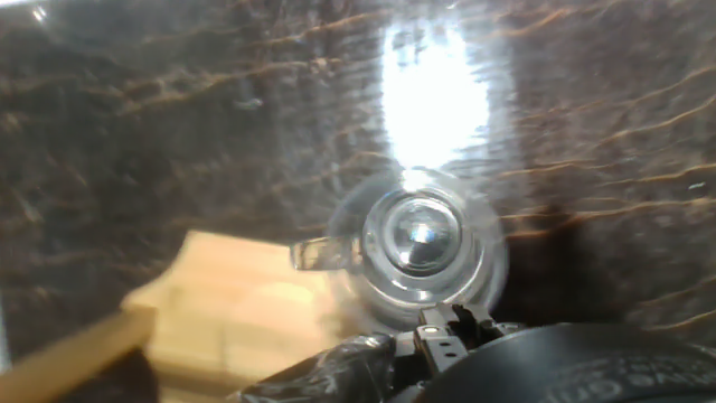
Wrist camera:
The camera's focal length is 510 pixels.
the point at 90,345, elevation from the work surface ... 3 in
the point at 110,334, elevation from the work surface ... 3 in
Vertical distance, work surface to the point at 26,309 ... 0 in
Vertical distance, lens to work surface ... 15 in
